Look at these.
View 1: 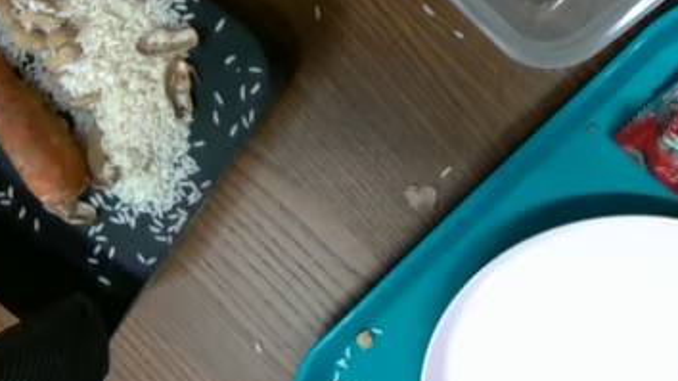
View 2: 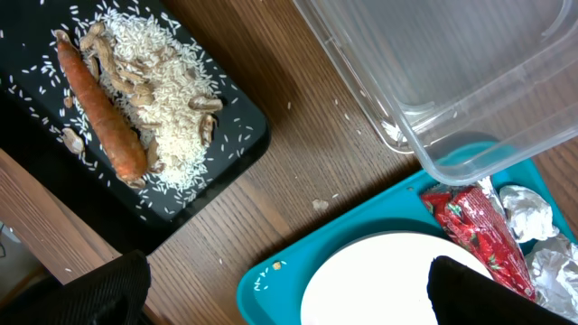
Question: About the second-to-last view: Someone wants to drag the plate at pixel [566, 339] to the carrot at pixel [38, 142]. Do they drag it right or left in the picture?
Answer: Left.

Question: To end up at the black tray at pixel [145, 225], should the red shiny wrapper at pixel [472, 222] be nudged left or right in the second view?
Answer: Left.

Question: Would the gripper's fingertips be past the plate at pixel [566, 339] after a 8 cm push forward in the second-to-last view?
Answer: No.

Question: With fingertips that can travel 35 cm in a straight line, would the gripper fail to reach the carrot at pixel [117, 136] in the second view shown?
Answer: No.

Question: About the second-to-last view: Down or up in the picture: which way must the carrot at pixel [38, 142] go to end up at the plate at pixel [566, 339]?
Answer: Down.

